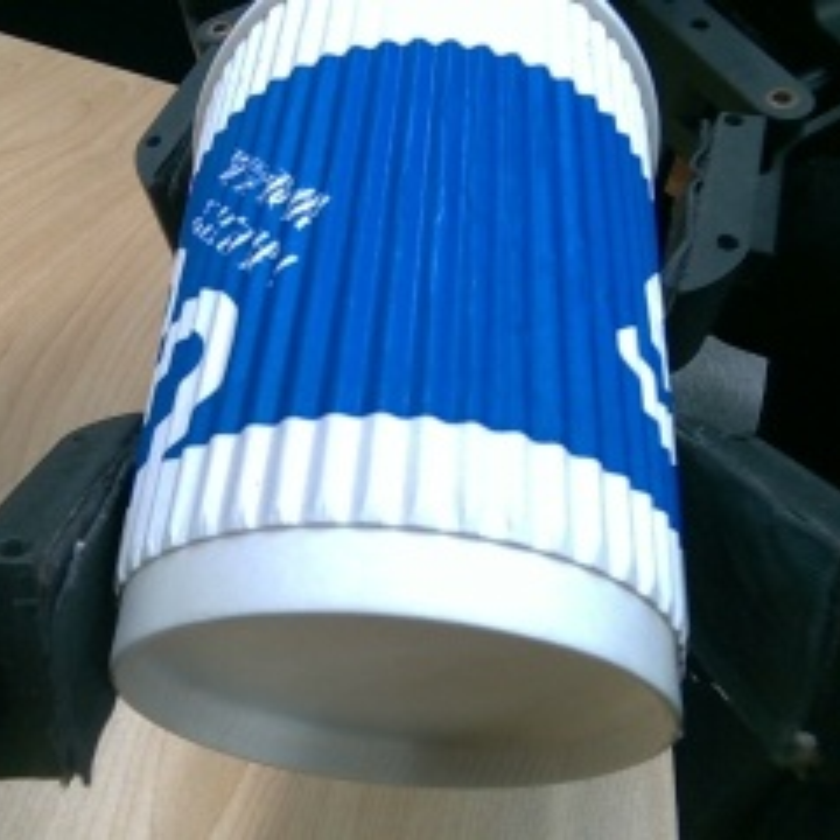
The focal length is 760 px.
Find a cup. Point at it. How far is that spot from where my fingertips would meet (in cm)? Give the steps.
Where the fingertips would meet: at (384, 470), depth ≈ 11.4 cm
Cup: at (418, 351), depth ≈ 6.4 cm
Ahead = object depth - fingertip depth = 6.4 - 11.4 = -5.0 cm
Right of the fingertips ≈ -0.1 cm
Down from the fingertips ≈ -1.3 cm
Distance = sqrt(ahead^2 + right^2 + down^2) = sqrt((-5.0)^2 + (-0.1)^2 + (-1.3)^2) = 5.2 cm
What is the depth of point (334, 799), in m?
0.199
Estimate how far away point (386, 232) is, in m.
0.070
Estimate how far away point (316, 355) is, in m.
0.066
